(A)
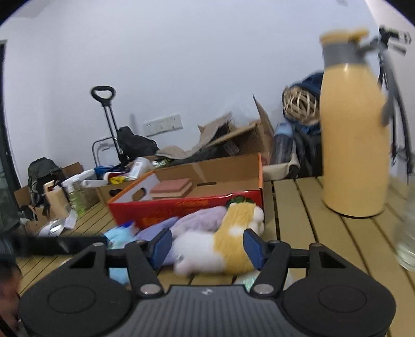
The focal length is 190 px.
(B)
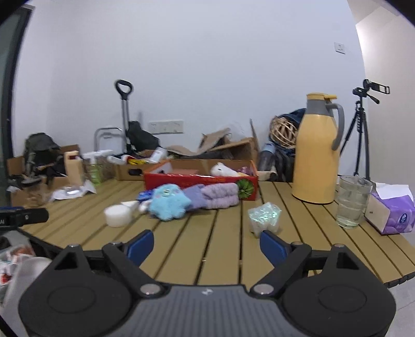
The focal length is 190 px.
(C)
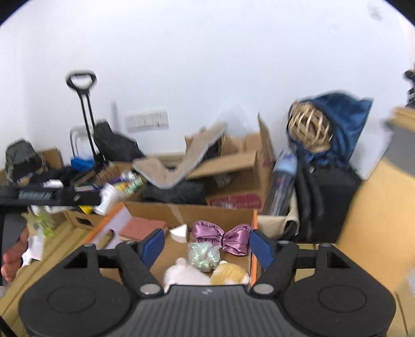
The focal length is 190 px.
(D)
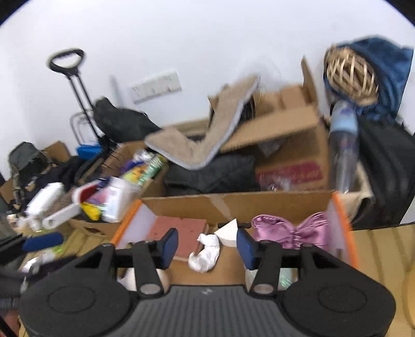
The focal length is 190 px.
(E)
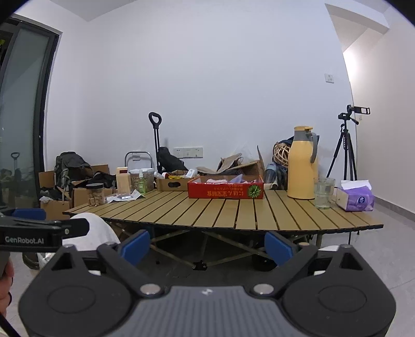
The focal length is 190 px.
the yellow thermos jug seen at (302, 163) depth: 71.7 centimetres
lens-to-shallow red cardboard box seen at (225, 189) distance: 80.1 centimetres
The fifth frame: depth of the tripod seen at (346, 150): 109.4 centimetres
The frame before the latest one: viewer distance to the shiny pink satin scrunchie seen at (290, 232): 24.0 centimetres
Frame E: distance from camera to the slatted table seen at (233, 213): 63.0 centimetres
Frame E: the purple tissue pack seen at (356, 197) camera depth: 51.8 centimetres
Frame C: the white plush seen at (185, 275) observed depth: 24.1 centimetres
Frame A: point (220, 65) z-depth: 87.8 centimetres
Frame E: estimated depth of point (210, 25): 134.6 centimetres
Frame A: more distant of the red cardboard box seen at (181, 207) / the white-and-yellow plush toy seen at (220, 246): the red cardboard box
